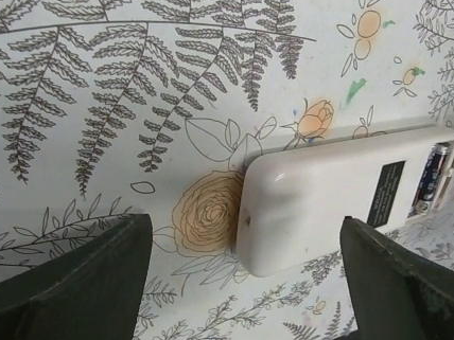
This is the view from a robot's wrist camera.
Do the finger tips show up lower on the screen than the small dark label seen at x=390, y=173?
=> yes
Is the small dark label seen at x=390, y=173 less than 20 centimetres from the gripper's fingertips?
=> yes
